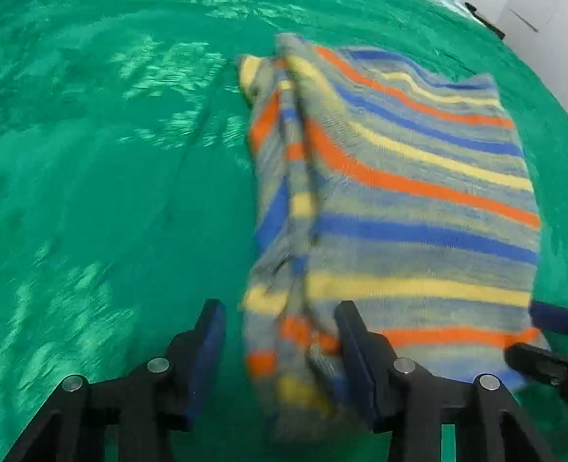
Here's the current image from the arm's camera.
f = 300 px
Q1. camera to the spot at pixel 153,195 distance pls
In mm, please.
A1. 125 mm

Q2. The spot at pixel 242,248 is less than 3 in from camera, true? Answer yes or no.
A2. no

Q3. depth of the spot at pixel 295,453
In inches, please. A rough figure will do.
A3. 3 in

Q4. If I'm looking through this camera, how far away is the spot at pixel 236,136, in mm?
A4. 154 mm

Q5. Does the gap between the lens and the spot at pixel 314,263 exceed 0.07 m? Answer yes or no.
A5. yes

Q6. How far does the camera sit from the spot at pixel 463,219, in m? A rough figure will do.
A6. 0.15 m

